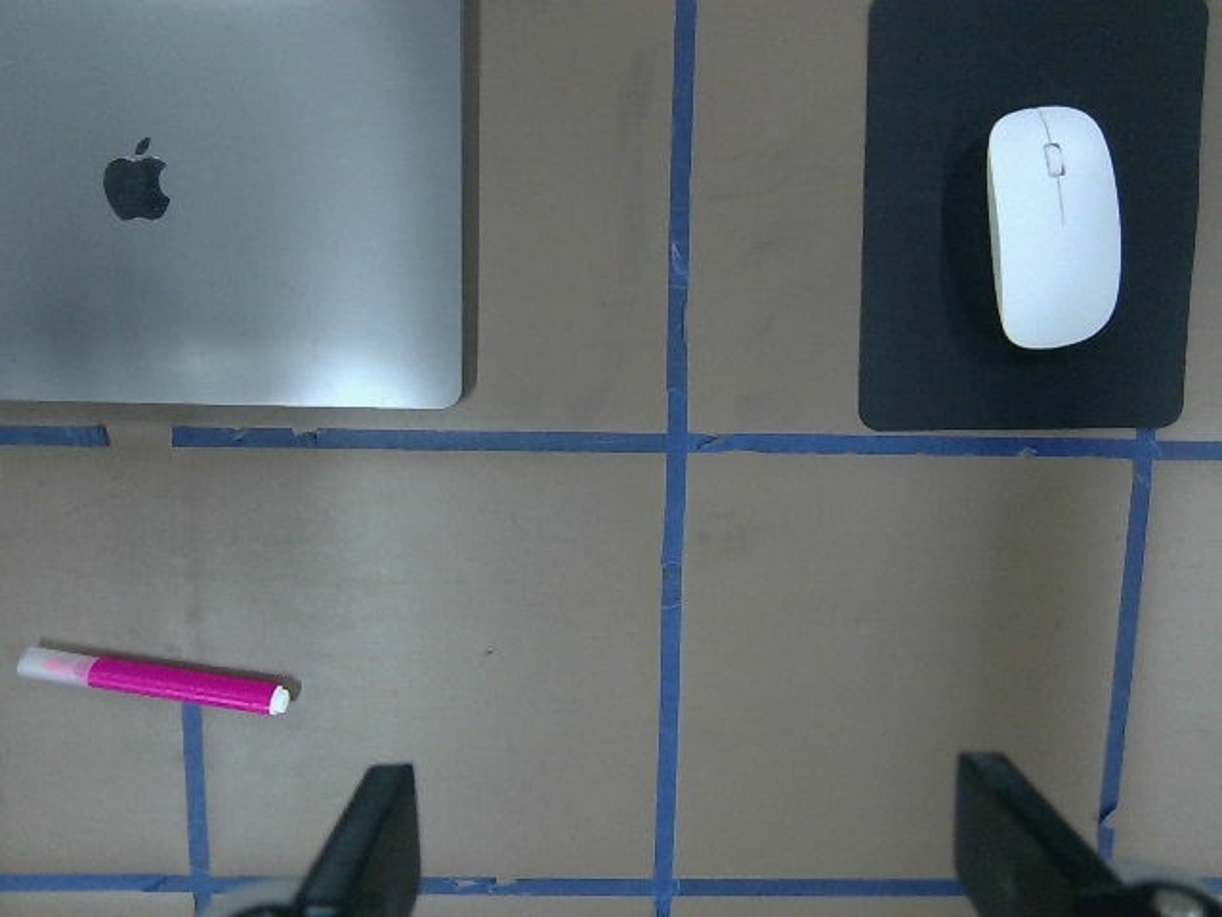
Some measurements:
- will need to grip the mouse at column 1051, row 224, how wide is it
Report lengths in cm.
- 6.0 centimeters.
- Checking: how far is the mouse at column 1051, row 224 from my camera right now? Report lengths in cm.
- 40.8 centimeters.
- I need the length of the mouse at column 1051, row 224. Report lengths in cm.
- 11.1 centimeters.
